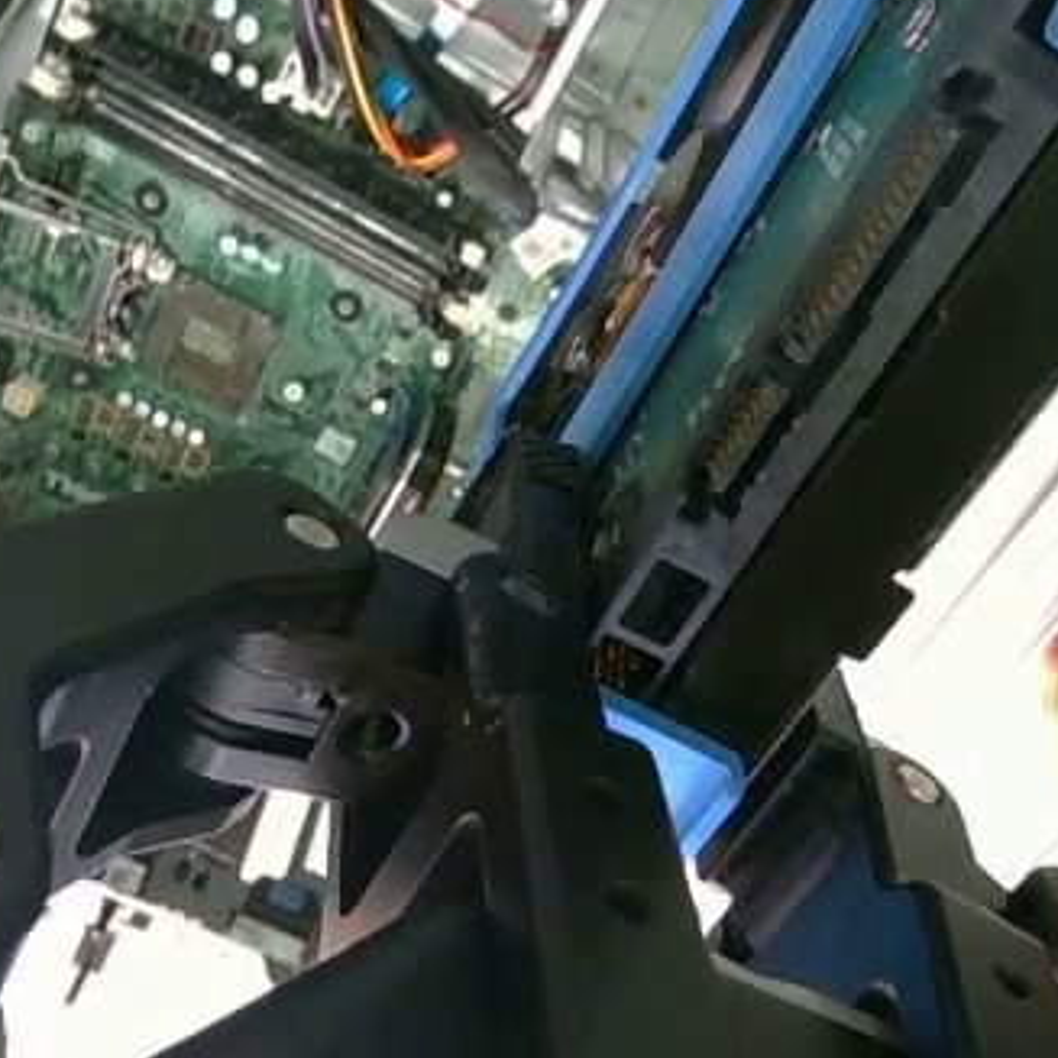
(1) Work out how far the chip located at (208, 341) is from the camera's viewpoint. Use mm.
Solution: 467
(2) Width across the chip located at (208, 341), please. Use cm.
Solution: 4.1
